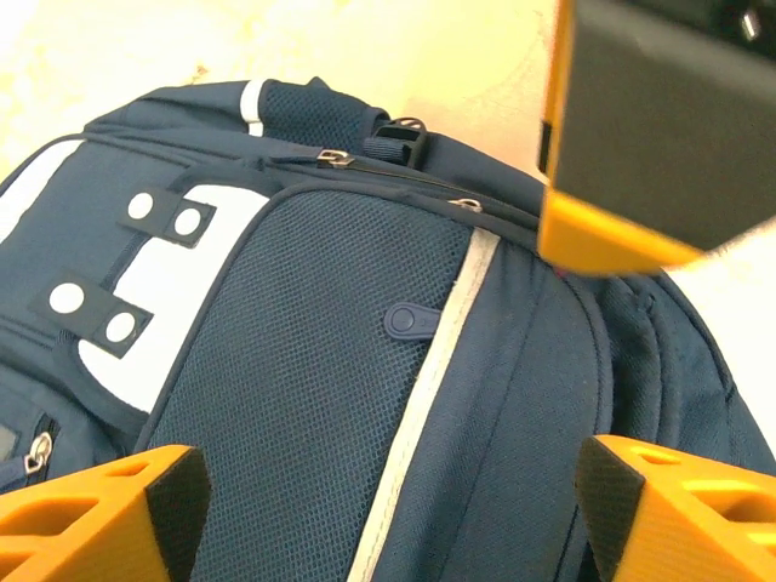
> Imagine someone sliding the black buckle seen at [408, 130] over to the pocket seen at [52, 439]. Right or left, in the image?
left
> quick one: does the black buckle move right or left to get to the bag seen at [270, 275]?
left
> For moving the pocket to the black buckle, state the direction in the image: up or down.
up
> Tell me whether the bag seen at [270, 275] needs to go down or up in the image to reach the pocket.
down
